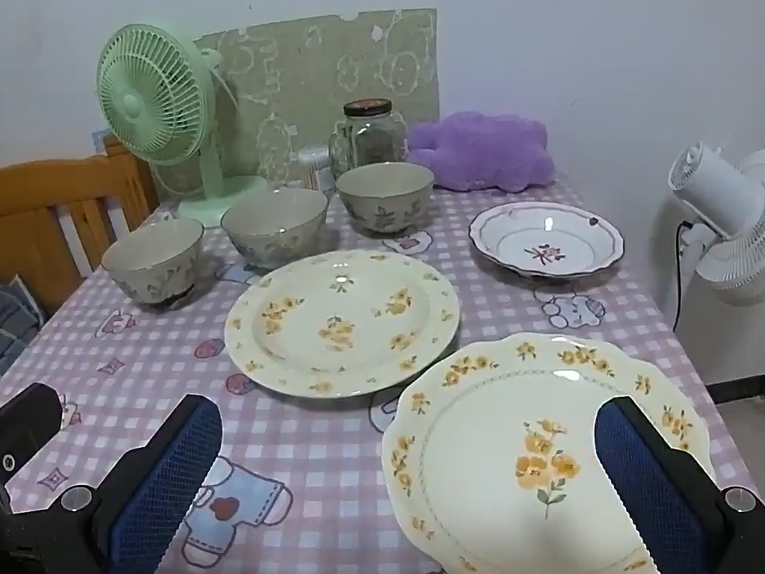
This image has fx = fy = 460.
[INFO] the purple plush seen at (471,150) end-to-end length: 21.6 cm
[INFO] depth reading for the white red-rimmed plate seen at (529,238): 53.9 cm
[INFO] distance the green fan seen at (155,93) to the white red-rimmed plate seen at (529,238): 50.6 cm
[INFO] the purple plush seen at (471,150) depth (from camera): 66.4 cm
